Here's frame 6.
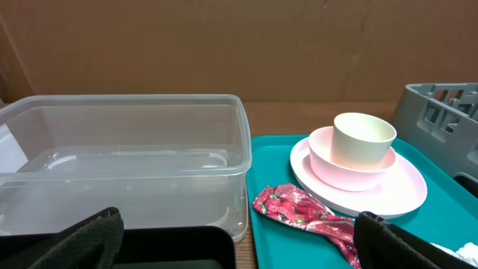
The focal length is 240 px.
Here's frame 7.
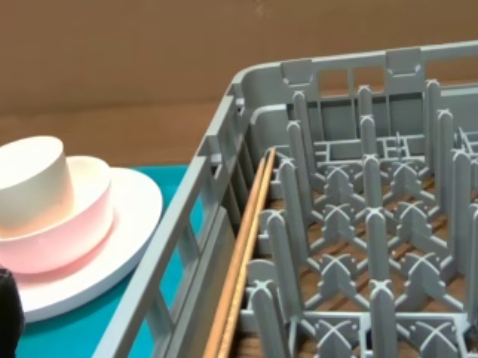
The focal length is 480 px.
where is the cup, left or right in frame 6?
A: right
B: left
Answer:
A
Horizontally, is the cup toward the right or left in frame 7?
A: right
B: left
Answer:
B
